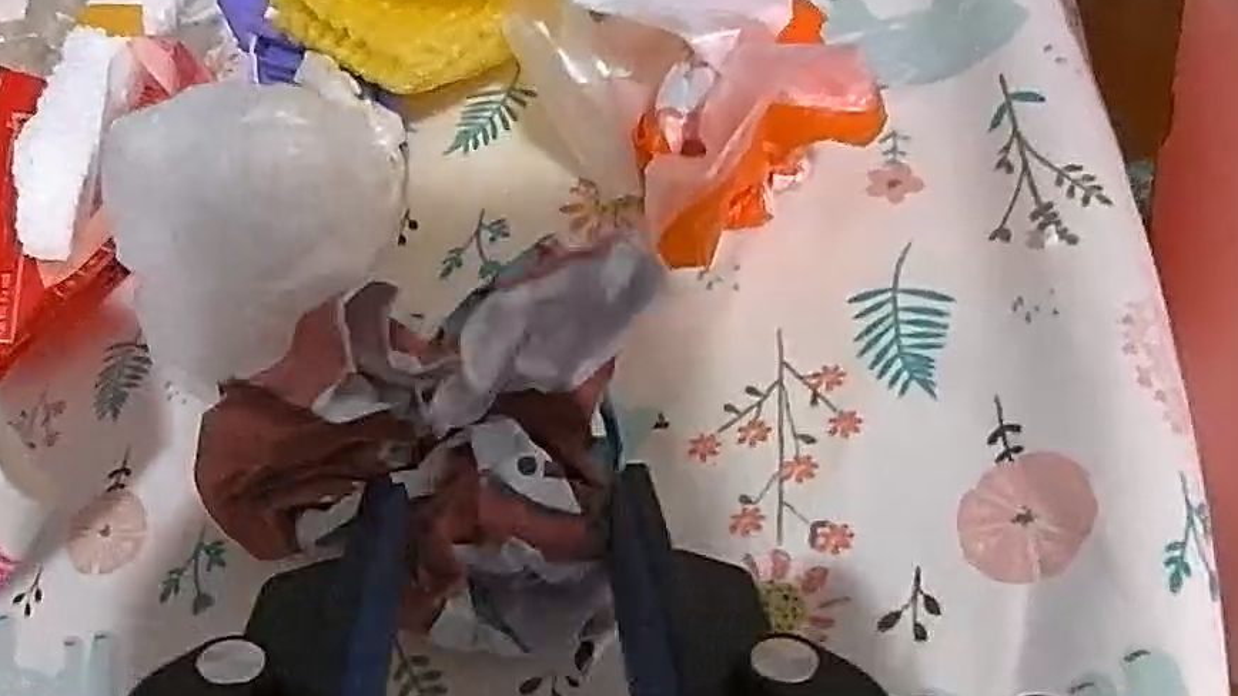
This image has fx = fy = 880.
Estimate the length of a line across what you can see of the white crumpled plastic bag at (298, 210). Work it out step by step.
Physical span ≈ 5.8 cm
Edges: (125, 267), (406, 176)
Span in pixels = √((406 - 125)² + (267 - 176)²) = 295 px
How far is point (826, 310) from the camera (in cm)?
14.9
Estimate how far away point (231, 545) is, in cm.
16.1
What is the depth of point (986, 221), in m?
0.14
